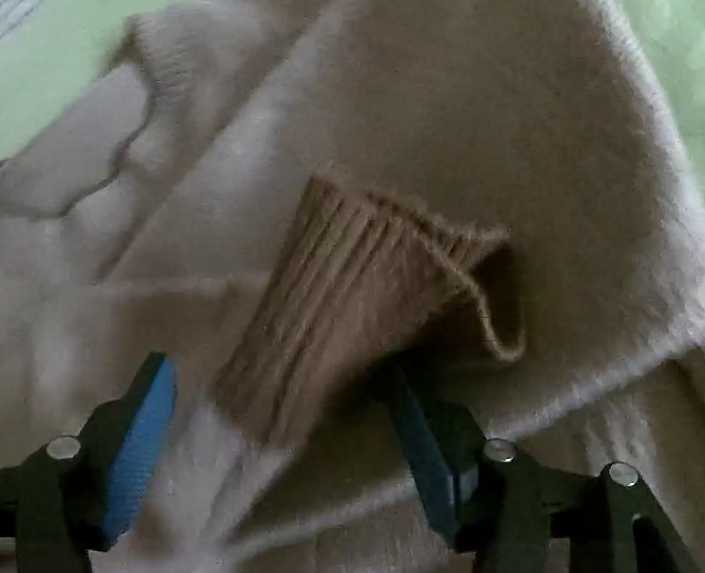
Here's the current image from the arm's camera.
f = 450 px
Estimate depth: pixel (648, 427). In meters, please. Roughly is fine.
Estimated at 0.10 m.
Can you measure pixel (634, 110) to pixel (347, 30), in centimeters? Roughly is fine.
Approximately 10 cm.
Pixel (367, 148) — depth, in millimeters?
140 mm or so.
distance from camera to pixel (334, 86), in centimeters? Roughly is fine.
Somewhere near 14 cm.
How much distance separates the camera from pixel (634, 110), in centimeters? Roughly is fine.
Maybe 9 cm.
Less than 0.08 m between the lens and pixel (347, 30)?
No
